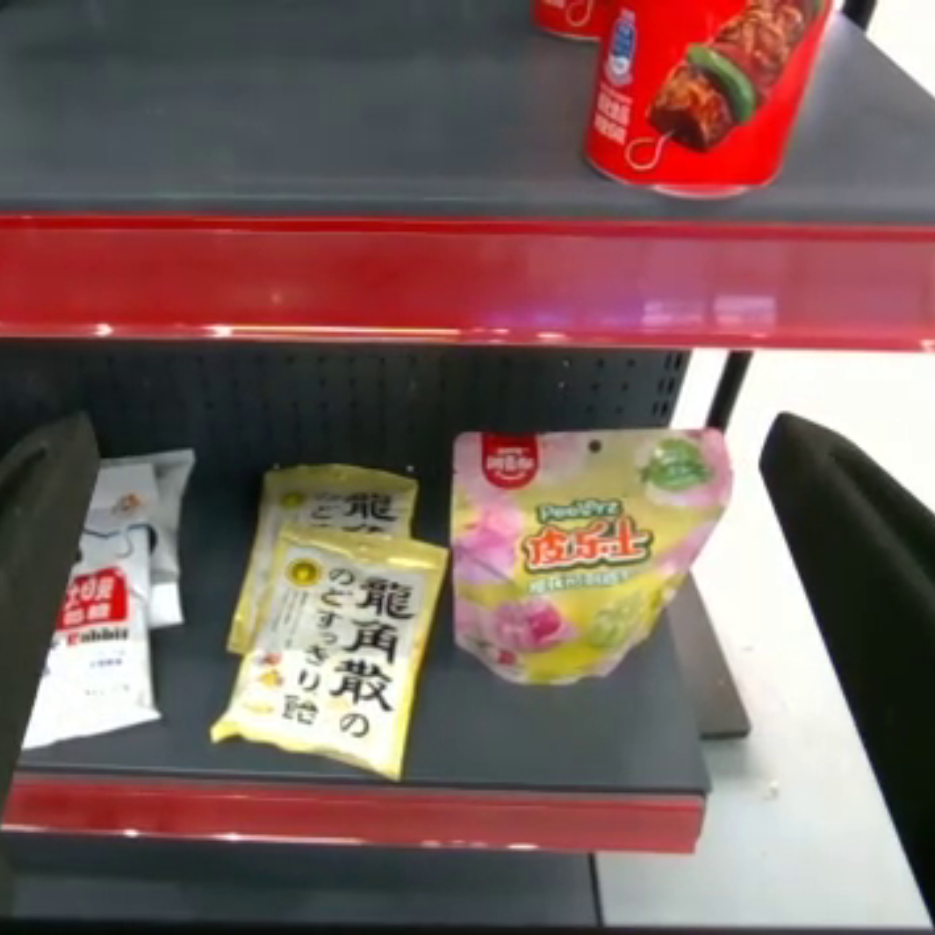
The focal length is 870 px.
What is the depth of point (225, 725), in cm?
59.6
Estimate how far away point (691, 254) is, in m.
0.27
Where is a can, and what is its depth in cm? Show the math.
Position in the image: (704, 69)
Edge pixels: (598, 75), (799, 104)
Size in the image = √((799 - 598)² + (104 - 75)²) = 203 px
True size ≈ 6.0 cm
Depth = focal length × true size / size in the image = 870 × 6.0 / 203 = 25.7 cm
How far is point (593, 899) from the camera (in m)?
0.94
